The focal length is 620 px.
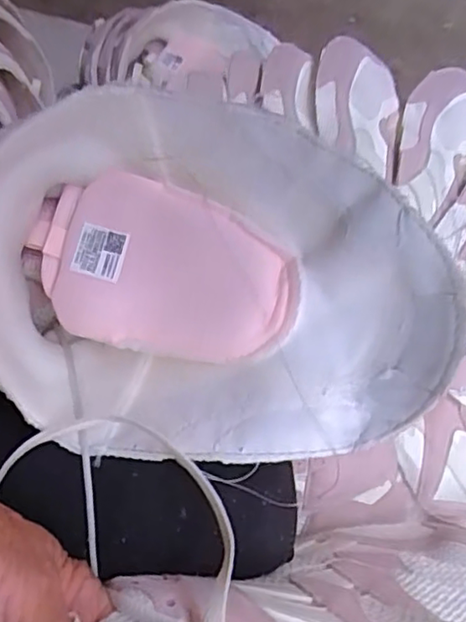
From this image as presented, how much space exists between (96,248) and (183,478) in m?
0.121

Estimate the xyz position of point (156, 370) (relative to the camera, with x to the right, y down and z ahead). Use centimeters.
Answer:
(-3.9, 3.0, 31.3)

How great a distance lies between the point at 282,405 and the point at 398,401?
0.163ft

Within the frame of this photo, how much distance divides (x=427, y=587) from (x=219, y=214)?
0.692ft

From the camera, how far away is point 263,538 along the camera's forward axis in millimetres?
294

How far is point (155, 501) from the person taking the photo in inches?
11.03

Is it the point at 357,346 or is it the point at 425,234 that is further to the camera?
the point at 357,346

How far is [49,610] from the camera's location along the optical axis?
0.221 meters

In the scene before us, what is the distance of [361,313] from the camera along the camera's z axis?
28.1cm

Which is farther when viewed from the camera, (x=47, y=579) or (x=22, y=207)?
(x=22, y=207)

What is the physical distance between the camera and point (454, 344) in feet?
0.827

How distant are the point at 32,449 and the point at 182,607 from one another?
0.102 m

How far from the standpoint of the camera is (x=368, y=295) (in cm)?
27.6

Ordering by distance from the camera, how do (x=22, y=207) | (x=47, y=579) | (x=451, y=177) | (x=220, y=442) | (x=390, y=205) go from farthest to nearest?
(x=451, y=177) → (x=22, y=207) → (x=220, y=442) → (x=390, y=205) → (x=47, y=579)

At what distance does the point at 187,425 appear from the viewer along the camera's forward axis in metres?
0.288

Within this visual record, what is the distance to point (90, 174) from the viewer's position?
0.317 metres

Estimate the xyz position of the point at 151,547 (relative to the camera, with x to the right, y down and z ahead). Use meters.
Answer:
(-0.037, 0.109, 0.277)

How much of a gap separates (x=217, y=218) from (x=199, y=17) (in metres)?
0.516

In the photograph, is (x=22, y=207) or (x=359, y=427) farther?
(x=22, y=207)

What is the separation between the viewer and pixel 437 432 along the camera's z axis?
0.553 meters

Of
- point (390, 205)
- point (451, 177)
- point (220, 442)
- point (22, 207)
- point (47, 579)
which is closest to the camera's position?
point (47, 579)

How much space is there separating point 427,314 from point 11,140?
0.194 metres

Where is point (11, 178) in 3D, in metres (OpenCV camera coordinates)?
(-0.105, -0.063, 0.290)
